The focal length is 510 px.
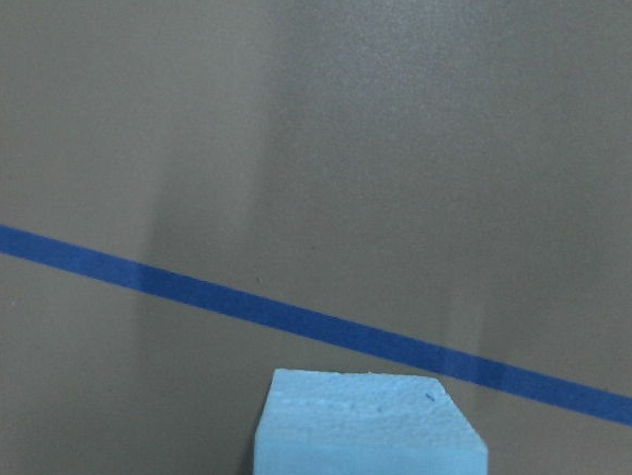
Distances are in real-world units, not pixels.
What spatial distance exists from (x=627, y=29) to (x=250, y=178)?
14.0 cm

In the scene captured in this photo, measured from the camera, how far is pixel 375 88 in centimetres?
17.7

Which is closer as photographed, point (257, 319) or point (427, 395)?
point (427, 395)

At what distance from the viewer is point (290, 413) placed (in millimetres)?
144

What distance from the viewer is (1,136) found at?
0.18m

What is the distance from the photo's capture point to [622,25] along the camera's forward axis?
0.18 meters

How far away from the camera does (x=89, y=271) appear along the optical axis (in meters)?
0.18

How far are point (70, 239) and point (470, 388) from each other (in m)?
0.15

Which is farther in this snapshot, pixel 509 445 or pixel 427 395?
pixel 509 445

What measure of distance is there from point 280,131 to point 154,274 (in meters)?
0.07

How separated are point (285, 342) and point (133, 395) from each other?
0.06 m

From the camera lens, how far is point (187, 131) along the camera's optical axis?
17.8 cm

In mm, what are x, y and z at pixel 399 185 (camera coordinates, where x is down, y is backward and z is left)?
(-18, -179, -29)

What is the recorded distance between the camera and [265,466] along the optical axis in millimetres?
127

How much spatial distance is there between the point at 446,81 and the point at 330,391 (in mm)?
112

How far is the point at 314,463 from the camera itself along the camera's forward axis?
0.415ft

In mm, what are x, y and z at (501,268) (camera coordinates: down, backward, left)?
(11, -180, -65)

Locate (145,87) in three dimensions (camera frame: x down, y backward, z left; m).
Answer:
(-0.053, -0.178, 0.060)

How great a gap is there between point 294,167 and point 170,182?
44 millimetres

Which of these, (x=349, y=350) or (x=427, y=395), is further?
(x=349, y=350)

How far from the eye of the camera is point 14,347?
0.599 feet
